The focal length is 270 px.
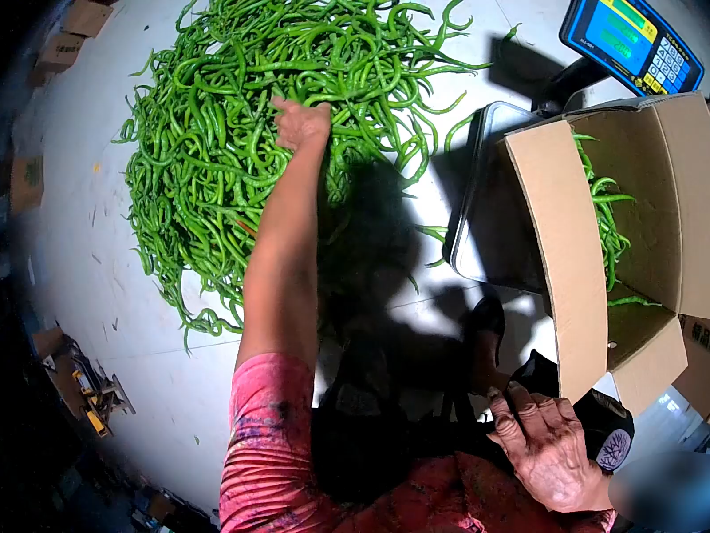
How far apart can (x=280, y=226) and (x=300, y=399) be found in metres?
0.162

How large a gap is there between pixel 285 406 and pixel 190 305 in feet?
2.171

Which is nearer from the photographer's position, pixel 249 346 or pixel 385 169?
pixel 249 346

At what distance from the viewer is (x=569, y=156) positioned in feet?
0.594

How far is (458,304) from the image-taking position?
0.586 m

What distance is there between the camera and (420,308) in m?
0.607

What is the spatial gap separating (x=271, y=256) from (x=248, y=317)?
6.1 cm

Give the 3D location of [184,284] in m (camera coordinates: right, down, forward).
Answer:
(-0.504, 0.049, 0.689)

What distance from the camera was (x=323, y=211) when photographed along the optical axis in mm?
550

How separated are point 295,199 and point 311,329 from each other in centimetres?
13.6

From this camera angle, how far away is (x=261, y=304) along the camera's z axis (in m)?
0.231

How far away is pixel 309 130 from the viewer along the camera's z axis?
14.20 inches

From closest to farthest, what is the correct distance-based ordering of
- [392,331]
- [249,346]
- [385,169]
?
[249,346]
[385,169]
[392,331]

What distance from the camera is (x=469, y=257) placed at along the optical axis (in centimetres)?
46.4

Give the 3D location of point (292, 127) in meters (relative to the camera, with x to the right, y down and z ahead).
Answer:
(-0.102, -0.215, 0.380)

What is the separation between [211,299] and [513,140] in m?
0.765

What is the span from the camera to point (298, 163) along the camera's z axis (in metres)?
0.317

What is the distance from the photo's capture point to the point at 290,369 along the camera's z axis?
8.11 inches

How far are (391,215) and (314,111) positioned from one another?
10.40 inches

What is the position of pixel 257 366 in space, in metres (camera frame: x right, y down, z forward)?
(-0.081, 0.081, 0.204)

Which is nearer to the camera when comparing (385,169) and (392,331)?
(385,169)

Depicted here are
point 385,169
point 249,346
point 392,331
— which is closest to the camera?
point 249,346
